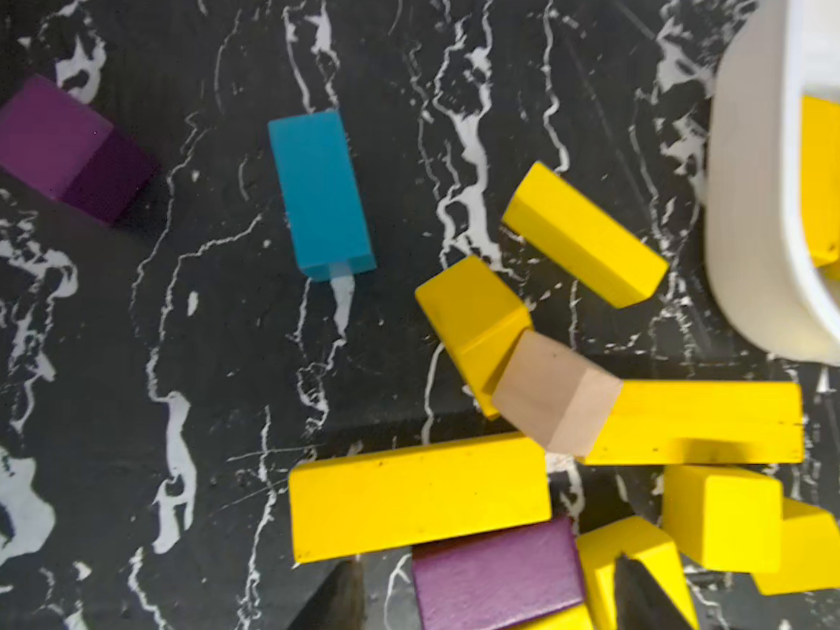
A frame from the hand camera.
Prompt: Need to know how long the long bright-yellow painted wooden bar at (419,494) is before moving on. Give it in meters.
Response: Around 0.089 meters, longest side.

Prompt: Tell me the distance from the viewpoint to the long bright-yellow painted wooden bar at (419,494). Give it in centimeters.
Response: I'd estimate 16.8 centimeters.

